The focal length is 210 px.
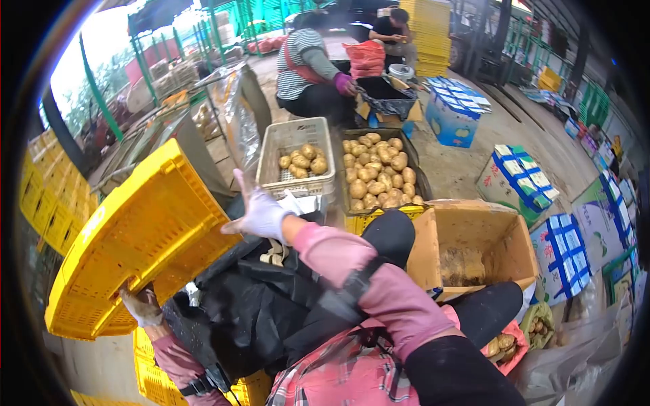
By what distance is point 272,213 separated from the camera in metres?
0.342

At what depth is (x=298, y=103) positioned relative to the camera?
3.875 feet

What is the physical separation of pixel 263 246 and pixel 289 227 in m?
0.410

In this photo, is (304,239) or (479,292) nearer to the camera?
(304,239)

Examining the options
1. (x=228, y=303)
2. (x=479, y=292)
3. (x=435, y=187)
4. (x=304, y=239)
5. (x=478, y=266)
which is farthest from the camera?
(x=435, y=187)

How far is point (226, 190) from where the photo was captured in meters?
0.773

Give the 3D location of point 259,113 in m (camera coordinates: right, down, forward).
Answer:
(-0.461, -0.647, 1.107)

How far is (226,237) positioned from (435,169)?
4.174ft

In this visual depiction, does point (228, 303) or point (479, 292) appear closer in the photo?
point (479, 292)

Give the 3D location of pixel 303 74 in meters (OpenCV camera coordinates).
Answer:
(-0.197, -0.911, 1.076)

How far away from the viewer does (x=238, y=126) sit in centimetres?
99.9

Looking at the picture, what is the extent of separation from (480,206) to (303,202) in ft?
2.392

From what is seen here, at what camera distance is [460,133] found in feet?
4.062

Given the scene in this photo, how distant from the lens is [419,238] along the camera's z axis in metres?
0.660

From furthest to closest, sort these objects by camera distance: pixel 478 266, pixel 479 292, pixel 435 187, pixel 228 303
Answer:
1. pixel 435 187
2. pixel 478 266
3. pixel 228 303
4. pixel 479 292

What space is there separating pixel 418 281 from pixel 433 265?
0.223 feet

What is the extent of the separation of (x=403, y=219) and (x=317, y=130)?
3.090 ft

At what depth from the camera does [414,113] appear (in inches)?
43.59

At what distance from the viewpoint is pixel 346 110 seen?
124.4 cm

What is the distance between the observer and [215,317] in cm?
52.4

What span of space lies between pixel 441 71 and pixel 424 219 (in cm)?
327.8

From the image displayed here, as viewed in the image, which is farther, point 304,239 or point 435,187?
point 435,187

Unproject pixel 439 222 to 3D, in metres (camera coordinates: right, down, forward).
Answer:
(0.410, 0.015, 0.739)
